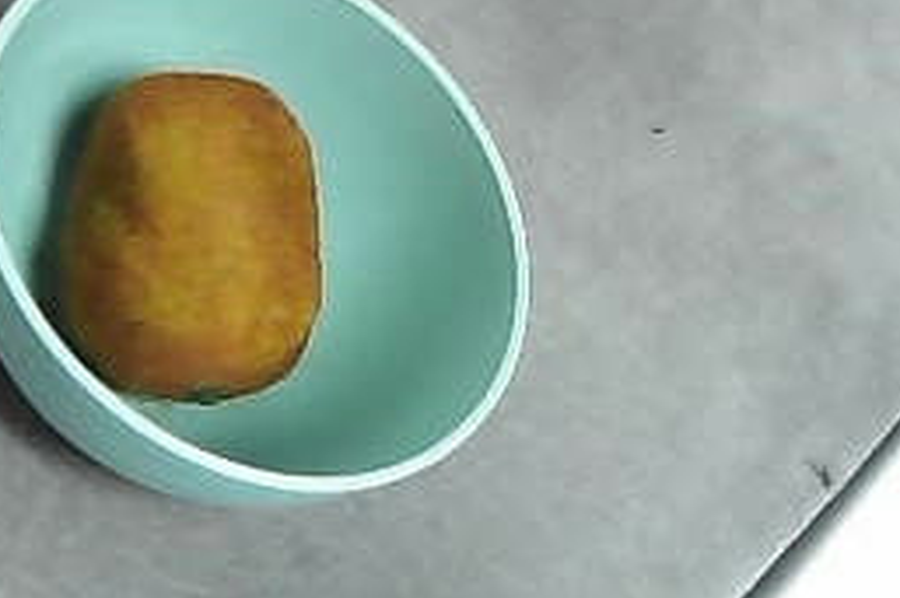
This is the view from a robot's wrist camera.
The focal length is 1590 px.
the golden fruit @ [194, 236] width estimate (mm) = 54
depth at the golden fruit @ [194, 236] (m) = 0.31
